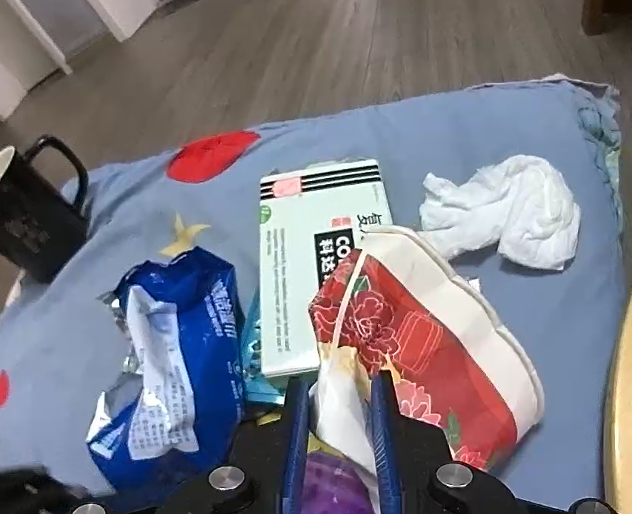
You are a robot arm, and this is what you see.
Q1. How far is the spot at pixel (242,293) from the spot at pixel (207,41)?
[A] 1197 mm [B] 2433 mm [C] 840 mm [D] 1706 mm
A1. [A] 1197 mm

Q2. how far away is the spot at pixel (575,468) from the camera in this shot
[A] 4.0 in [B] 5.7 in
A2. [B] 5.7 in

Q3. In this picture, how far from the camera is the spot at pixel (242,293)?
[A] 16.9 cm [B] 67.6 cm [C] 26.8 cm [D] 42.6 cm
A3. [C] 26.8 cm

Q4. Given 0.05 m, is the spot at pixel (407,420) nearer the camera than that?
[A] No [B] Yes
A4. [A] No

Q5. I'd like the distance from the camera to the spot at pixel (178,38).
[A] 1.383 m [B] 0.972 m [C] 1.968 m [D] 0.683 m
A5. [A] 1.383 m

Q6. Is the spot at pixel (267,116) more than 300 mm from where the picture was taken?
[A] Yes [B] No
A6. [A] Yes

